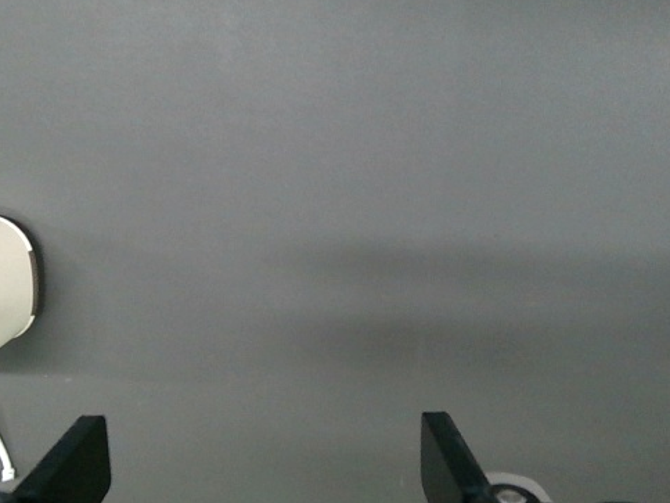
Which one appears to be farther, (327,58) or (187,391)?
(187,391)

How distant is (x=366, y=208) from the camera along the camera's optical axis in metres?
0.532

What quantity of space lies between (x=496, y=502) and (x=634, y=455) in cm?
60.9

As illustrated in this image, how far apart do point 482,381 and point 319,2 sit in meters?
0.415

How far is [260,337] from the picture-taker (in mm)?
563

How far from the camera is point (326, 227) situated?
1.757ft

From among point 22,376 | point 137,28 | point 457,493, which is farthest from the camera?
point 22,376

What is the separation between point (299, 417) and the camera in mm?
588

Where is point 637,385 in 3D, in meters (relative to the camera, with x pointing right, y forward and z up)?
(0.320, 0.588, -0.142)

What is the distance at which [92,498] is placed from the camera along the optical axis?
0.443 feet

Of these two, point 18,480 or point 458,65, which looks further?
point 18,480

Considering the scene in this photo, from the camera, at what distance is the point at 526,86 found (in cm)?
50.7

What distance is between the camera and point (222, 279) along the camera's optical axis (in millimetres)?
546

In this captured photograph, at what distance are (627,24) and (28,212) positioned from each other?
1.964 feet

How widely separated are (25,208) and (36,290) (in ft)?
0.277

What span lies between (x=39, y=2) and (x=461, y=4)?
387 millimetres

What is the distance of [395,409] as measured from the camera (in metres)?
0.588

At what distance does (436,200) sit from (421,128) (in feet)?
0.234

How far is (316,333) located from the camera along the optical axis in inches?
22.18

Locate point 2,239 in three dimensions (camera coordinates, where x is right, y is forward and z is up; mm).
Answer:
(-317, 488, 12)

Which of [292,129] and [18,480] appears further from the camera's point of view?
[18,480]

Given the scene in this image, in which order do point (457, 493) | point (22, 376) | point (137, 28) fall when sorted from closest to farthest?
point (457, 493)
point (137, 28)
point (22, 376)

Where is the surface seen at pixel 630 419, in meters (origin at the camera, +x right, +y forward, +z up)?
(0.318, 0.598, -0.181)
